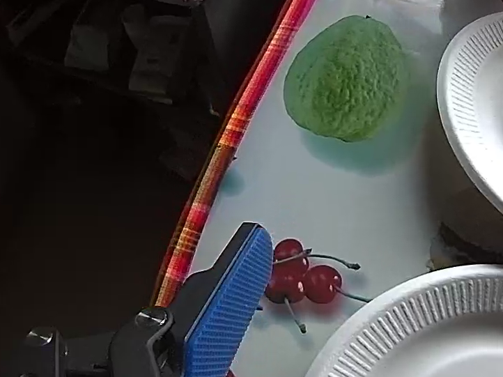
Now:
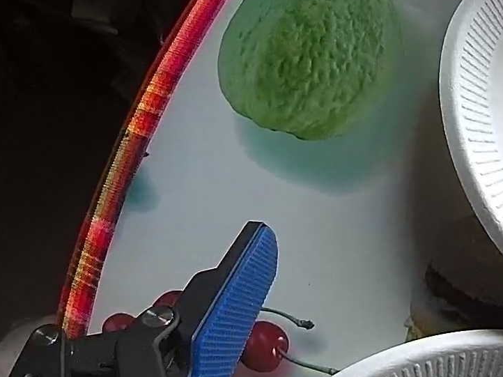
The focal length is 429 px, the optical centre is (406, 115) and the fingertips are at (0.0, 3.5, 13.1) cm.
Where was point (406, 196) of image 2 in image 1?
[421, 175]
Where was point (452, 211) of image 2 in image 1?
[456, 185]
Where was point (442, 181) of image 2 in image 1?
[446, 165]
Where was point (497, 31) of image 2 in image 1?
[478, 60]
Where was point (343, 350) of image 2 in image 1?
[381, 286]
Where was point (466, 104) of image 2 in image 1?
[457, 113]
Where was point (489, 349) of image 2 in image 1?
[491, 277]
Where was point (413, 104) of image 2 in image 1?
[421, 115]
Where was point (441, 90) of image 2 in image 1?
[439, 105]
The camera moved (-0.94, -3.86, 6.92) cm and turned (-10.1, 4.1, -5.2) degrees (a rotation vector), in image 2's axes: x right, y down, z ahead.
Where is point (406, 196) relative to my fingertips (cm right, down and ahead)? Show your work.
In image 1: (421, 175)
Lens distortion: small
With the camera's turn undone = (421, 175) rotated by (10.1, -4.1, 5.2) degrees = (388, 99)
Shift in y = 99 - 196 = -97 px
Pixels from centre = 99 - 115 = -16 px
Depth = (focal length × move down - pixels from centre × move ahead) / shift = (429 × (-3.86) - (-16) × 6.92) / (-97) = (-1655.94 - (-110.72)) / (-97) = -1545.22 / (-97) = 15.9 cm
Right of the camera = (x - centre x) × depth / focal length = (406 - 406) × 15.9 / 429 = 0.0 cm
Down from the camera = (y - centre y) × depth / focal length = (196 - 115) × 15.9 / 429 = 3.0 cm
Offset = (right, down, depth) - fingertips = (0.0, 3.0, 15.9) - (0.0, 3.5, 13.1) = (0.0, -0.5, 2.8) cm
If I closed now, would that point be between the fingertips? no
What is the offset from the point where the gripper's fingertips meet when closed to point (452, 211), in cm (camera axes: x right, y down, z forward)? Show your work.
In image 1: (456, 185)
Lens distortion: small
With the camera's turn undone = (456, 185) rotated by (10.1, -4.1, 5.2) degrees = (422, 111)
Shift in y = 111 - 211 = -100 px
Pixels from centre = 111 - 115 = -4 px
Depth = (focal length × move down - pixels from centre × move ahead) / shift = (429 × (-3.86) - (-4) × 6.92) / (-100) = (-1655.94 - (-27.68)) / (-100) = -1628.26 / (-100) = 16.3 cm
Right of the camera = (x - centre x) × depth / focal length = (452 - 406) × 16.3 / 429 = 1.7 cm
Down from the camera = (y - centre y) × depth / focal length = (211 - 115) × 16.3 / 429 = 3.6 cm
Offset = (right, down, depth) - fingertips = (1.7, 3.6, 16.3) - (0.0, 3.5, 13.1) = (1.7, 0.1, 3.2) cm
If I closed now, would that point be between the fingertips? no
